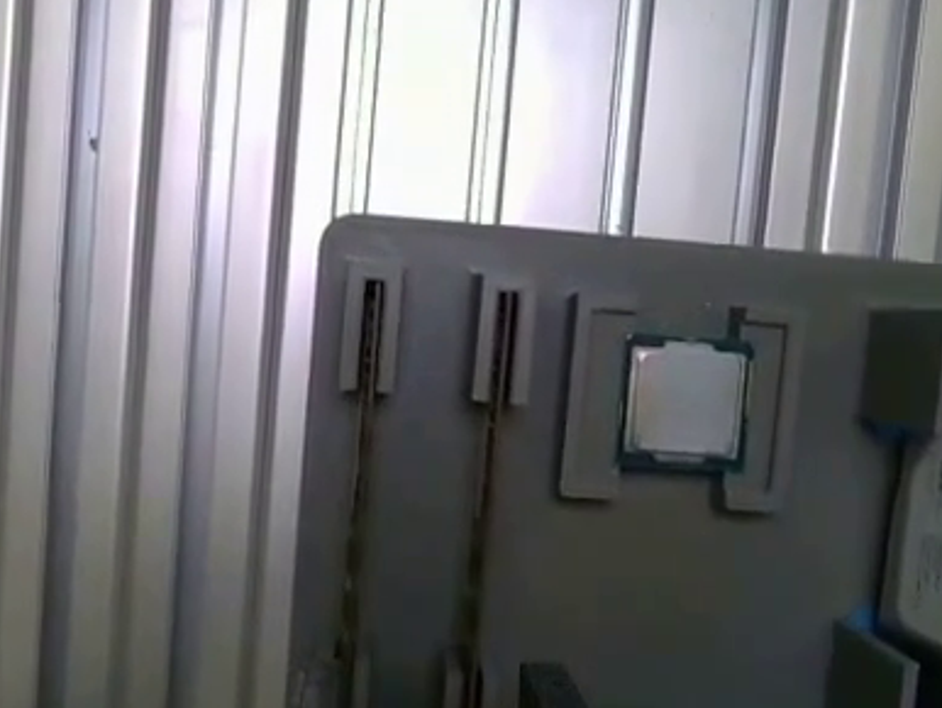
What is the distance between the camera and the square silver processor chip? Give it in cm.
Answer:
26.8
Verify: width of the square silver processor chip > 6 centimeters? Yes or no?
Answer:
no
